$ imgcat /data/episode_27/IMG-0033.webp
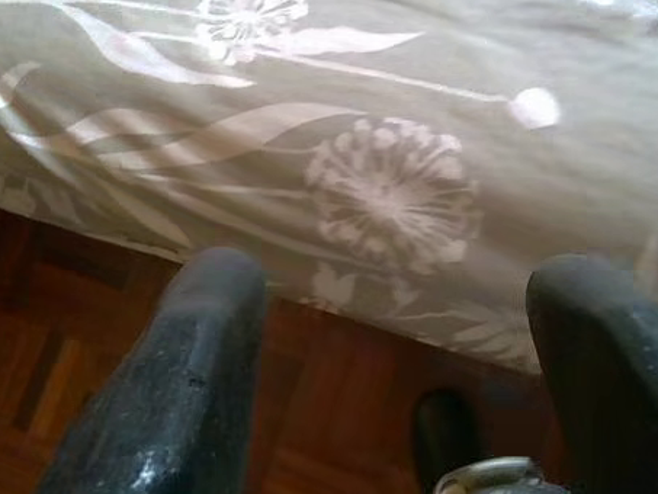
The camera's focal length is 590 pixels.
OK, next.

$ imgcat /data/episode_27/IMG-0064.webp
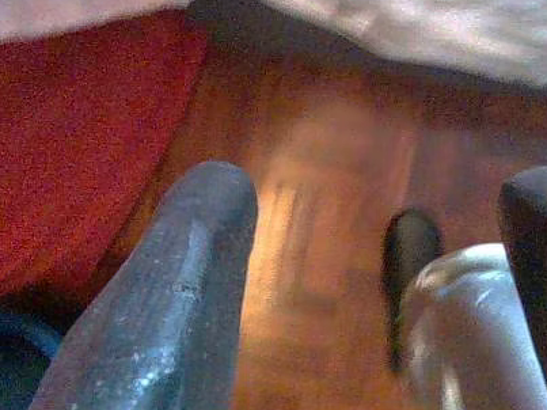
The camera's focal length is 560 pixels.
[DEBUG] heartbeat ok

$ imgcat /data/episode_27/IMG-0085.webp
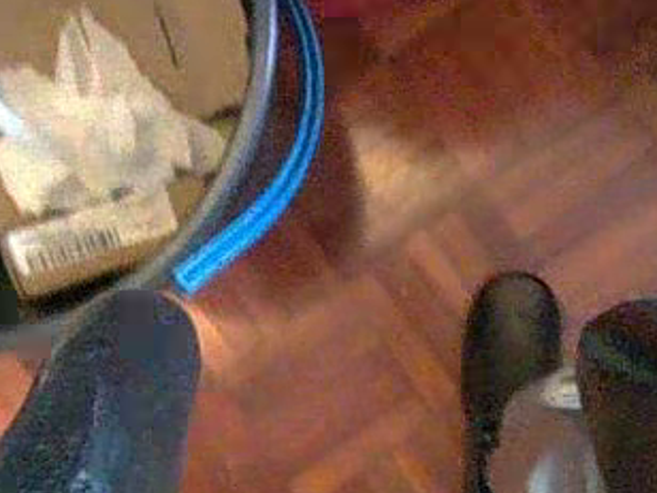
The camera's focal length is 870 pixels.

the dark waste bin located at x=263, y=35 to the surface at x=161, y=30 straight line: 14.1 cm
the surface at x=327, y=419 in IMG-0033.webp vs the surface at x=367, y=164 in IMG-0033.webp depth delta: 42.2 cm
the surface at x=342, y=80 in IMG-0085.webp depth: 64.3 cm
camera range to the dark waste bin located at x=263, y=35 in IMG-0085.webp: 36.8 cm
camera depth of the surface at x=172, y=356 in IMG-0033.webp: 6.5 cm
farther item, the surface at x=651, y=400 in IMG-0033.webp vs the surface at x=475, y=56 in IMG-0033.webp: The surface at x=475, y=56 in IMG-0033.webp
